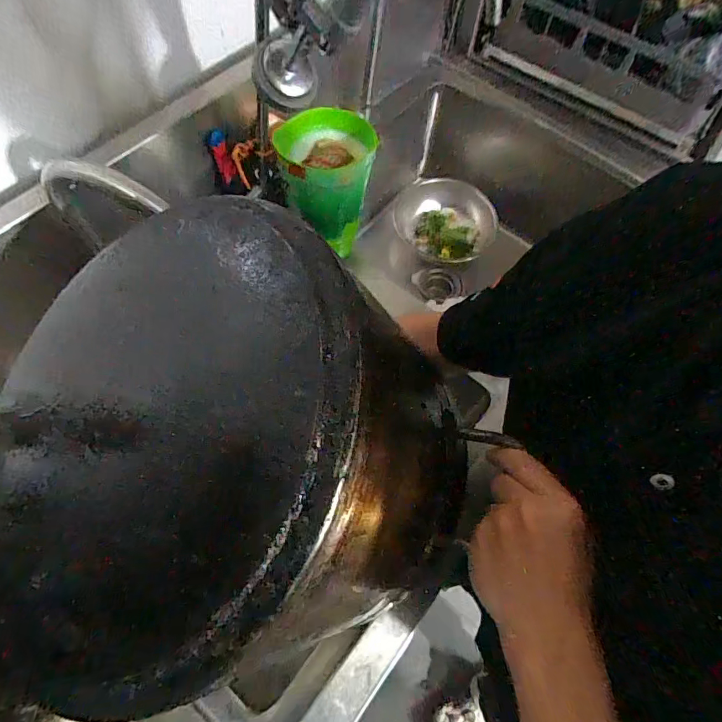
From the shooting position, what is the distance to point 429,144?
1.062m

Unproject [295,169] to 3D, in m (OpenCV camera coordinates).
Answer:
(-0.091, -0.265, 0.583)

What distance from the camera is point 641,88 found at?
84.2cm

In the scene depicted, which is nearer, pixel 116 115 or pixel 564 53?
pixel 116 115

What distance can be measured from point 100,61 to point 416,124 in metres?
0.649

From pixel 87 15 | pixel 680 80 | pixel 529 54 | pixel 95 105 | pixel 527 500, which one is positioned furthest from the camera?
pixel 529 54

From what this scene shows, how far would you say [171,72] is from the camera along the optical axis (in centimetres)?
61.1

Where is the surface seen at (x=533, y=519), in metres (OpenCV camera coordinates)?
(0.111, 0.103, 0.272)

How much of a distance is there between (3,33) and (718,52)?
1188mm

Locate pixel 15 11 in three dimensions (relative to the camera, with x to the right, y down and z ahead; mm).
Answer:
(-386, -391, 471)

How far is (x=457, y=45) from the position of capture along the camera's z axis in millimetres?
993

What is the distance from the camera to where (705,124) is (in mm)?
848

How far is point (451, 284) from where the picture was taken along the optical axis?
1051mm

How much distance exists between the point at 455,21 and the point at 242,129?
2.148 feet

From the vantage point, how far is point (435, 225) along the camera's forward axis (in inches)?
41.81

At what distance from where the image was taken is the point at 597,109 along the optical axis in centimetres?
83.8

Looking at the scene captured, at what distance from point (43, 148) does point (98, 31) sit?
163 mm

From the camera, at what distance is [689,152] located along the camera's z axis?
0.859 metres

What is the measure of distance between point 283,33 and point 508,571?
506 mm

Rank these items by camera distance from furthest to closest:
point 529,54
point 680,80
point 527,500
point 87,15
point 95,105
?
point 529,54, point 680,80, point 95,105, point 87,15, point 527,500

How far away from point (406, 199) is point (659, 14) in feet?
1.910

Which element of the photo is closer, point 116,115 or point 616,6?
point 116,115

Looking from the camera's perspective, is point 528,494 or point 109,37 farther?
point 109,37
